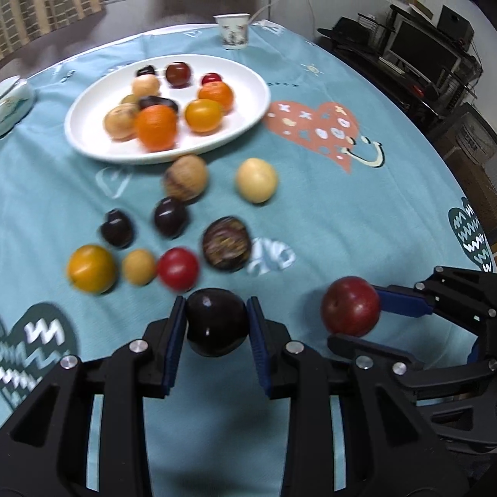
[request] Measuring sideways from the orange fruit seen at (157, 121), which edge of the frame, right or left, could a ruler reach in the shortest distance?
[reply] left
[request] To slide the orange fruit seen at (157, 121) away from the centre of the photo, which side of it should you push on, right or left?
[reply] right
[request] In standard image coordinates, where y grows downward, which of the orange fruit seen at (157, 121) or the round red fruit seen at (178, 264) has the smaller y value?
[reply] the orange fruit
[request] Suppose the image is mirrored so that its top and bottom trade places. Is the white plate seen at (85, 132) then on the left or right side?
[reply] left
